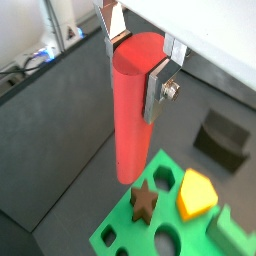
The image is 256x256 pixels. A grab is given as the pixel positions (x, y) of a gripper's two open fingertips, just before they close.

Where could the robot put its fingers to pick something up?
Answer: [[132, 226], [150, 183]]

